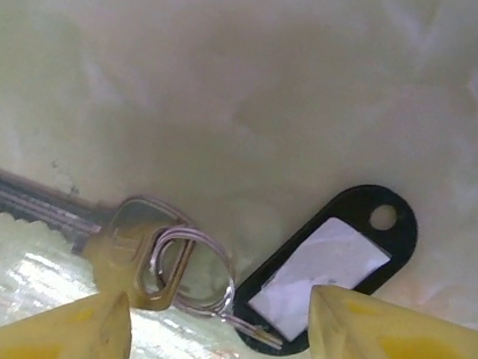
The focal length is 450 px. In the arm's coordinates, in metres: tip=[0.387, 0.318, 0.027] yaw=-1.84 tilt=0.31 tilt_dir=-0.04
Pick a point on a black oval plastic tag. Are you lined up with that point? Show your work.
Black oval plastic tag: at (328, 270)
Where the gripper would land: (222, 283)
Offset right in the image ≈ 0.024 m
Offset up in the image ≈ 0.003 m
Image right, in the arm's axes = (cos(yaw), sin(yaw)) = (cos(-1.84), sin(-1.84)) = (-0.266, -0.964)
Image up, in the arm's axes = (-sin(yaw), cos(yaw)) = (0.964, -0.266)
Move = offset right × image right + offset up × image up = 0.024 × (-0.266, -0.964) + 0.003 × (0.964, -0.266) = (-0.003, -0.024) m
Target = tip + move = (0.387, 0.318) + (-0.003, -0.024) = (0.384, 0.294) m
Distance to move = √((-0.003)² + (-0.024)²) = 0.024 m
Lined up (within 0.02 m)? 0.024 ≥ 0.02, so no
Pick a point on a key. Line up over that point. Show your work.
Key: at (69, 215)
Where the gripper would land: (222, 283)
Offset right in the image ≈ -0.035 m
Offset up in the image ≈ 0.016 m
Image right, in the arm's axes = (cos(yaw), sin(yaw)) = (cos(-1.84), sin(-1.84)) = (-0.266, -0.964)
Image up, in the arm's axes = (-sin(yaw), cos(yaw)) = (0.964, -0.266)
Move = offset right × image right + offset up × image up = -0.035 × (-0.266, -0.964) + 0.016 × (0.964, -0.266) = (0.025, 0.029) m
Target = tip + move = (0.387, 0.318) + (0.025, 0.029) = (0.412, 0.347) m
Distance to move = √(0.025² + 0.029²) = 0.038 m
Lined up already (within 0.02 m)? 0.038 ≥ 0.02, so no
